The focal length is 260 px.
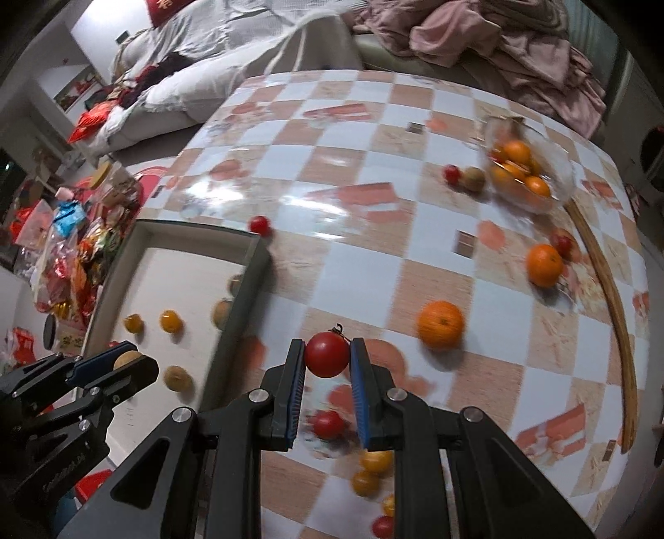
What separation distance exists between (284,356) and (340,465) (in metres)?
0.102

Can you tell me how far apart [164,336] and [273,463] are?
0.164 metres

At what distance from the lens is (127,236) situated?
25.2cm

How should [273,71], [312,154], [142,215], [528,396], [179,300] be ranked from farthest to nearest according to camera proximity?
[273,71] → [142,215] → [312,154] → [179,300] → [528,396]

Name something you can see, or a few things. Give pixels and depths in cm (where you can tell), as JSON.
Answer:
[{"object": "red cherry tomato", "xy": [327, 353], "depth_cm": 10.7}, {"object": "bamboo strip", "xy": [614, 298]}, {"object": "tray", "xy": [245, 286], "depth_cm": 20.2}, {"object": "longan", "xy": [474, 178], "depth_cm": 20.6}]

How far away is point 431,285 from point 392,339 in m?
0.056

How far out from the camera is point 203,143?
34.5 cm

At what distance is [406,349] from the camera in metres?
0.185

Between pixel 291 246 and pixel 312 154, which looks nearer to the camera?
pixel 291 246

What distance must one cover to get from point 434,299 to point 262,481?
0.213 m

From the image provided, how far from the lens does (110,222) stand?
1.781 ft

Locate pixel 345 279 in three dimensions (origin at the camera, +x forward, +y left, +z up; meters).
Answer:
(0.215, -0.016, 0.003)

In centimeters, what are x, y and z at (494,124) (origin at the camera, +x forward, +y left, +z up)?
(19.9, -19.0, 18.0)

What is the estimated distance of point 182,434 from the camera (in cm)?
5.2

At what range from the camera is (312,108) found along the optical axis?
0.321 m

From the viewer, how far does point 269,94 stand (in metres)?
0.367

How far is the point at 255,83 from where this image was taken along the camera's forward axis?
39.5cm

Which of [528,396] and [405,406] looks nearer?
[405,406]
